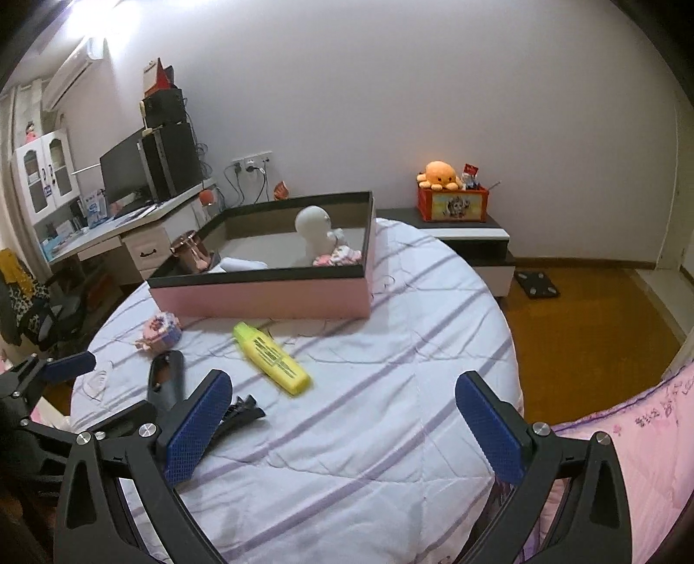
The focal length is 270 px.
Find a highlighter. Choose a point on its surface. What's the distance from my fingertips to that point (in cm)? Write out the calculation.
Where the fingertips would meet: at (344, 371), depth ≈ 12.9 cm
Highlighter: at (259, 347), depth ≈ 22.6 cm
Ahead = object depth − fingertip depth = 22.6 − 12.9 = 9.7 cm
Right of the fingertips ≈ -7.4 cm
Down from the fingertips ≈ 0.8 cm
Total distance = √(ahead² + right² + down²) = √(9.7² + (-7.4)² + 0.8²) = 12.2 cm
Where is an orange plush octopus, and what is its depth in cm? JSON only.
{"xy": [439, 175], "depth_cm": 103.9}
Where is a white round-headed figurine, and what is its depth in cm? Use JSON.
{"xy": [312, 224], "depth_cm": 31.7}
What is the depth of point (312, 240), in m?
0.327
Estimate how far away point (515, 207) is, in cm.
125.6
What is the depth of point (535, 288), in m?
1.257
